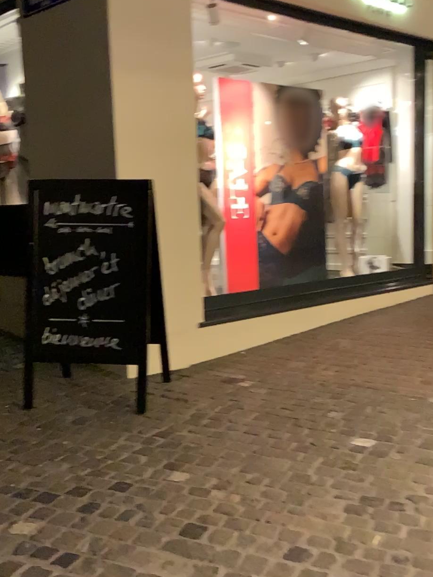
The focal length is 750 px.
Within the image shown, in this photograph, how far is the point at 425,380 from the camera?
4366 millimetres

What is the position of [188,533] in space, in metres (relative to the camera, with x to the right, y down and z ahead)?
(-0.10, 0.87, 2.67)

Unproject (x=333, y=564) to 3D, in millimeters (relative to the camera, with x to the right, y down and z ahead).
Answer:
(385, 907, 2440)

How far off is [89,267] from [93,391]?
76cm

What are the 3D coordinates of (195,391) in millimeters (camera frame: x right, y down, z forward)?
(-120, 597, 4338)

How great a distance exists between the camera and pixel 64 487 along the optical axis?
3.07 m

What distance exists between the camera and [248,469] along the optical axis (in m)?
3.20

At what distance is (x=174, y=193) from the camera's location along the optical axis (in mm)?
4820

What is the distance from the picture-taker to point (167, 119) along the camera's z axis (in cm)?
476

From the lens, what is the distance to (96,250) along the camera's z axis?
4.02 meters

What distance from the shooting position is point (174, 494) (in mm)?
2981

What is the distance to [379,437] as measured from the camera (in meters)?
3.51

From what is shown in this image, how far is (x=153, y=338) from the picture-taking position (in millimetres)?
4654

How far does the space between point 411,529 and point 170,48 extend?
3.32 m
